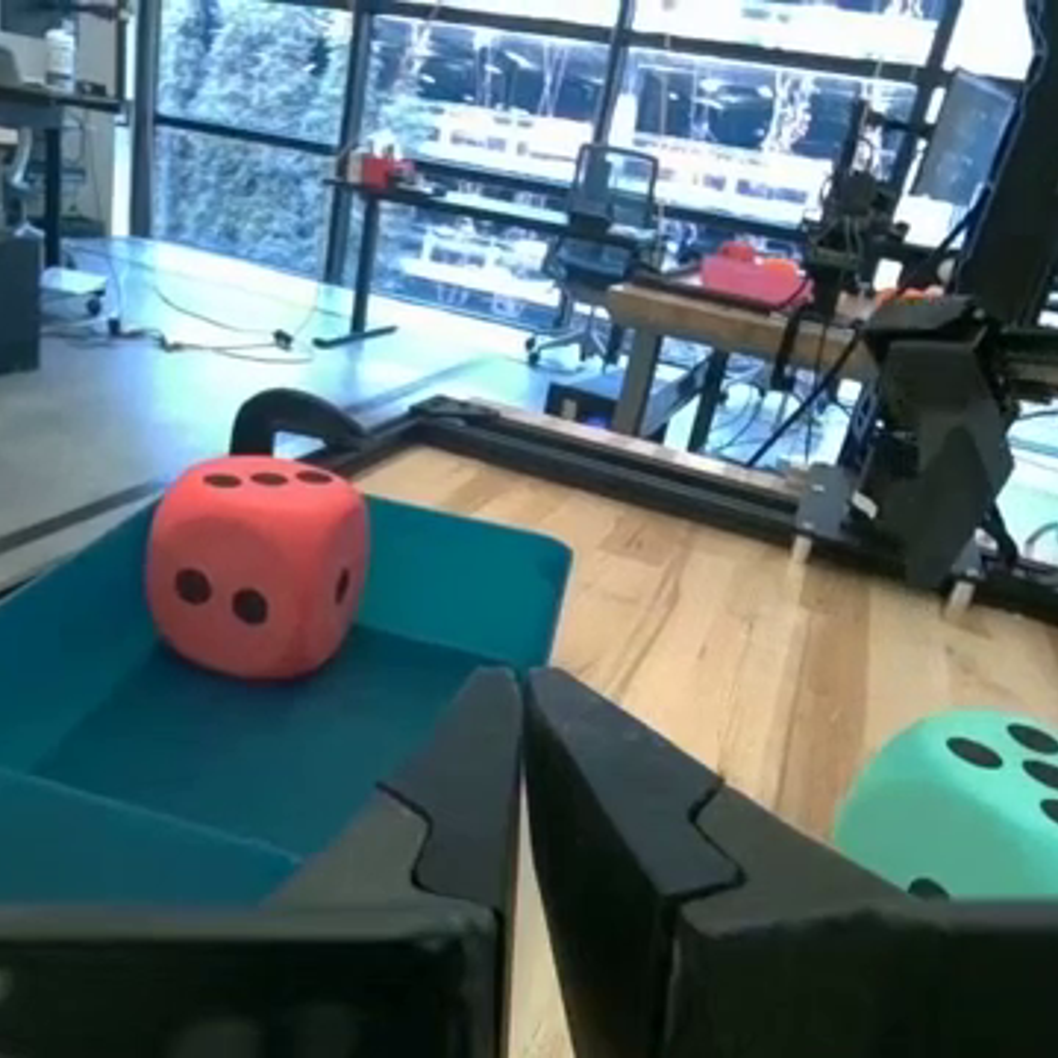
- If this photo were printed on thin paper and held up to a light, would the red die at (263, 518) look to the left or right of the turquoise die at (994, 809) when seen from the back?
A) right
B) left
- A)
- To stack the red die at (263, 518) on top of the turquoise die at (994, 809), which way across the picture must the red die at (263, 518) be moved, left or right?
A) left
B) right
- B)
- If a printer prints this photo starting from its top edge, which of the turquoise die at (994, 809) or the red die at (263, 518) gets printed first?
A) the turquoise die
B) the red die
- B)
